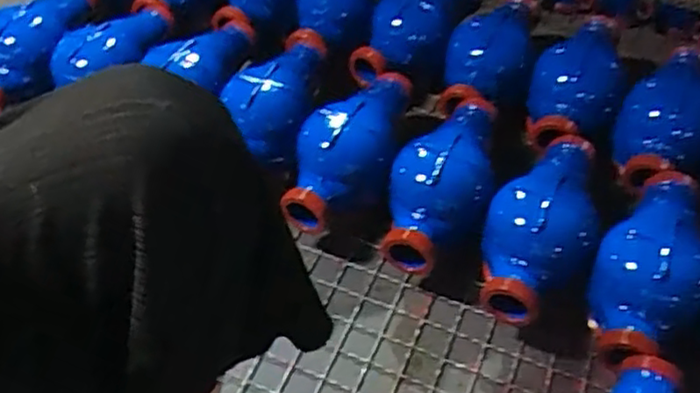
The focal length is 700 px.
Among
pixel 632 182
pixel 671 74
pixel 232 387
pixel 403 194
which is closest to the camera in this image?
pixel 232 387

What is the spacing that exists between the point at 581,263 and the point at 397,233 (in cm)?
20.5

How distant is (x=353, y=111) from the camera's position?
85.8 cm

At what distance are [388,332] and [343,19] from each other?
1.836 ft

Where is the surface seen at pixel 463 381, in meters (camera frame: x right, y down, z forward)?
(0.119, 0.194, 0.733)

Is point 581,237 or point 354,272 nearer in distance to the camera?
point 581,237

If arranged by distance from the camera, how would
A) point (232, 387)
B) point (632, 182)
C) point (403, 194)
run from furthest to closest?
point (632, 182)
point (403, 194)
point (232, 387)

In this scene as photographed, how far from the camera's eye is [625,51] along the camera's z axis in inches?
47.25

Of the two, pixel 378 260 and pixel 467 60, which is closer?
pixel 378 260

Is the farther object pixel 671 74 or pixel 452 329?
pixel 671 74

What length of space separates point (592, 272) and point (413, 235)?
20.0 cm

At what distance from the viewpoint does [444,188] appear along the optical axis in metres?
0.780

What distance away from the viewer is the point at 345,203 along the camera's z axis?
85.8 centimetres

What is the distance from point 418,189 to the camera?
0.801 metres

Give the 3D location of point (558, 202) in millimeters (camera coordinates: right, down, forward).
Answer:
(227, 6, 761)

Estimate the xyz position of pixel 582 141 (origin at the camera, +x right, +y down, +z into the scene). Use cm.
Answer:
(29.9, -7.1, 90.0)

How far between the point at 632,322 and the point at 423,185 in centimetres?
26.1

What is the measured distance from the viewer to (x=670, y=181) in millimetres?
840

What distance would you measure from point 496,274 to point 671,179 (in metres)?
0.268

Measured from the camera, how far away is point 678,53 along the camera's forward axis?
1032mm

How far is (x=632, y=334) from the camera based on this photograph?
2.183 feet

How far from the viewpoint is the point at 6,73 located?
911 millimetres

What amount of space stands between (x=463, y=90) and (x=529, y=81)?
16.6 cm
